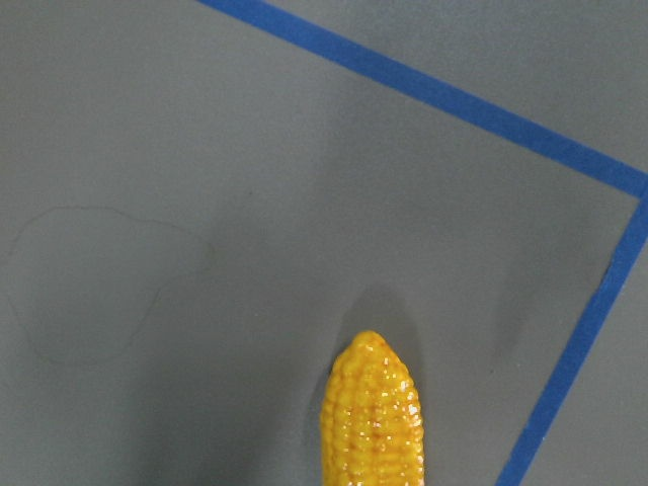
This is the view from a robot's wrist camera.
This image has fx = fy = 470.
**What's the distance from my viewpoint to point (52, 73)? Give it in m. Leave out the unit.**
0.177

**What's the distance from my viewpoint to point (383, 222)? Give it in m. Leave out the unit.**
0.185

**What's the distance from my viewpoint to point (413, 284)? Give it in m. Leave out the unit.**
0.188

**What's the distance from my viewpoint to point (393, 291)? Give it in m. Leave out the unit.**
0.189

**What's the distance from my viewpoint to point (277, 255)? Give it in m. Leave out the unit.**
0.187

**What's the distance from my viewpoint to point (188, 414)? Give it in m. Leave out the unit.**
0.196

